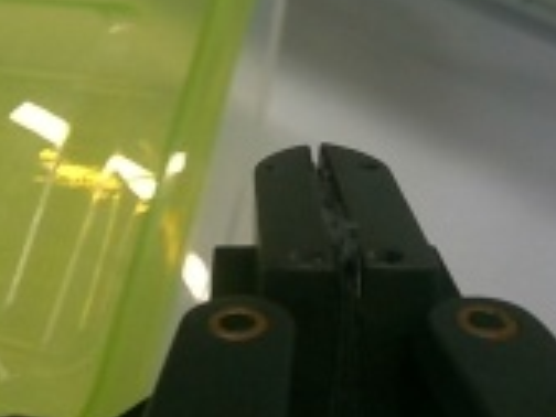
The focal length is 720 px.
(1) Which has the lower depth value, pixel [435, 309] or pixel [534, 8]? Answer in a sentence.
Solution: Out of pixel [435, 309] and pixel [534, 8], closest to the camera is pixel [435, 309].
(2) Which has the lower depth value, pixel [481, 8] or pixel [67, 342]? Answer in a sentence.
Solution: Out of pixel [481, 8] and pixel [67, 342], closest to the camera is pixel [67, 342].
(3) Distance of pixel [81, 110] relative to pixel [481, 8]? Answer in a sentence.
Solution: The estimated distance from pixel [81, 110] to pixel [481, 8] is 9.9 cm.
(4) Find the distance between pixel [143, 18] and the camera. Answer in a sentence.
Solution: In this image, the depth of pixel [143, 18] is roughly 18.0 cm.
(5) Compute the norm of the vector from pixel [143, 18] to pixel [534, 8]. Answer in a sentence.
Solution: In the real scene, pixel [143, 18] and pixel [534, 8] are separated by 9.4 cm, point to point.
